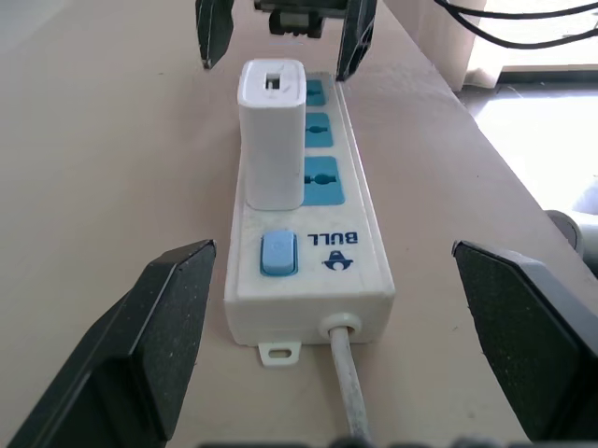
The estimated width of the charger is 2.2 centimeters.
The longest side of the charger is approximately 5.7 centimeters.
